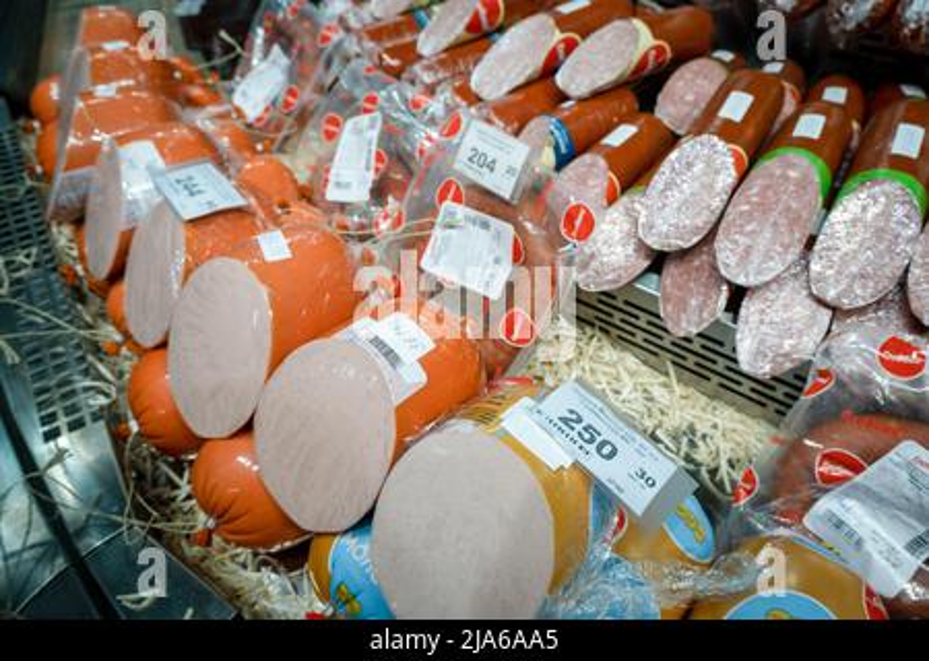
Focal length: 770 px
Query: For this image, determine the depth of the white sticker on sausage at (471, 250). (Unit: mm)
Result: 539 mm
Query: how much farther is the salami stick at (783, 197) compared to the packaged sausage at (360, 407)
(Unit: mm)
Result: 69 mm
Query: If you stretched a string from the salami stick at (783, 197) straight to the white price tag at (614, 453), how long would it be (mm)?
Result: 232 mm
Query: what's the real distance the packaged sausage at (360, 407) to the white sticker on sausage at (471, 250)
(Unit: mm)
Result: 152 mm
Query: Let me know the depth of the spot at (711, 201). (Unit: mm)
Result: 537 mm
